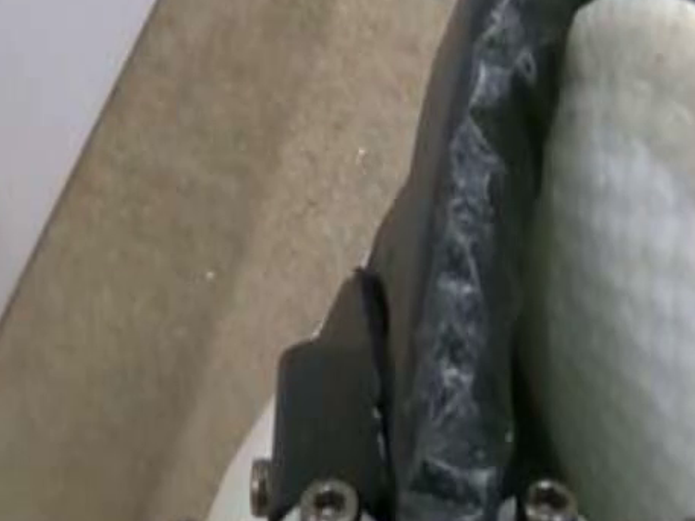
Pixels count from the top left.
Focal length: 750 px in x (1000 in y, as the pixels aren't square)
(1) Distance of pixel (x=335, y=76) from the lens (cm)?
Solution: 63.6 centimeters
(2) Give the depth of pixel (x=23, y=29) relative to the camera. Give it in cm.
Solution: 44.0 centimeters
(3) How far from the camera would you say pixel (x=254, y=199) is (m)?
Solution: 0.577 meters
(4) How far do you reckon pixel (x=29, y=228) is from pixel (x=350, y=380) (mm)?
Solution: 450 millimeters
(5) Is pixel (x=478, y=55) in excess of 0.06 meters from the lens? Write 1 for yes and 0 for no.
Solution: 1
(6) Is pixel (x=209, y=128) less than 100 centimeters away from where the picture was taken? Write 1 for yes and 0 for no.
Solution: 1
